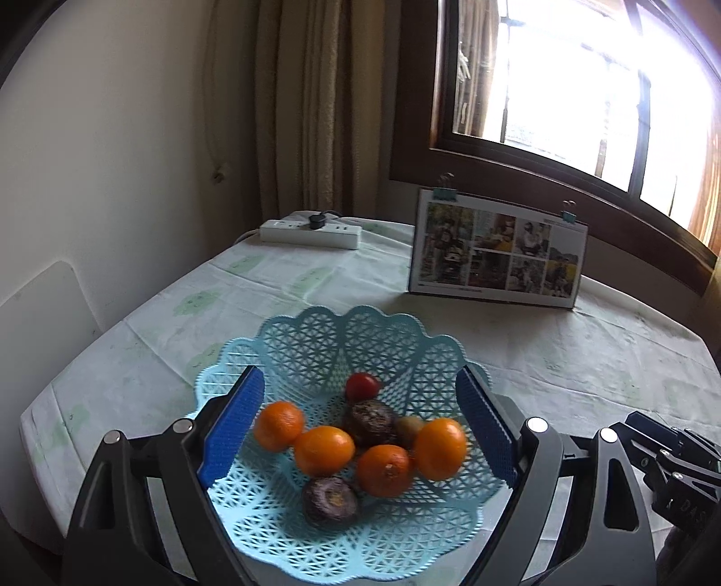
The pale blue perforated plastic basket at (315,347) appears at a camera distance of 24.4 cm.
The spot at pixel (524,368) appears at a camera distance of 26.4 cm.
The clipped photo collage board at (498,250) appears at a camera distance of 34.7 cm.
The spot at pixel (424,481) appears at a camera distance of 16.0 cm.
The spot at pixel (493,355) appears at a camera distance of 28.1 cm.
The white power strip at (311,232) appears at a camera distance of 47.3 cm.
